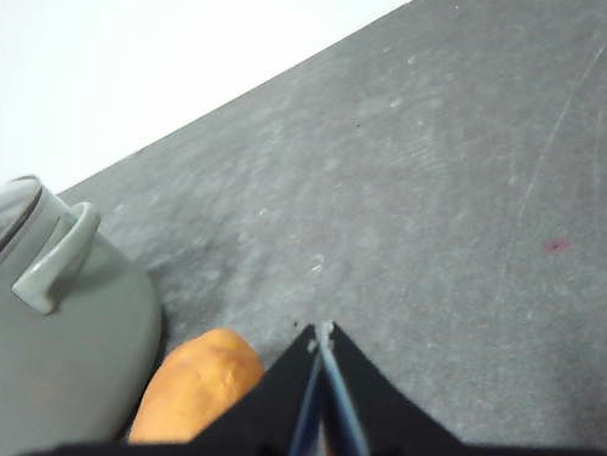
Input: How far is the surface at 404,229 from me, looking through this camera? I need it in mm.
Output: approx. 355 mm
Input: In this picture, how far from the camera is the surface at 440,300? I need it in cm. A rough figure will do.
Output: approx. 29 cm
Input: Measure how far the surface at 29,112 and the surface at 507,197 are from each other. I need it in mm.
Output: approx. 825 mm
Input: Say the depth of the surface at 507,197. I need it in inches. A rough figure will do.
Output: approx. 13 in
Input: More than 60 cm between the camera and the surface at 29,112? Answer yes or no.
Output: yes
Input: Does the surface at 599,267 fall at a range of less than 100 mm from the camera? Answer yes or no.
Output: no
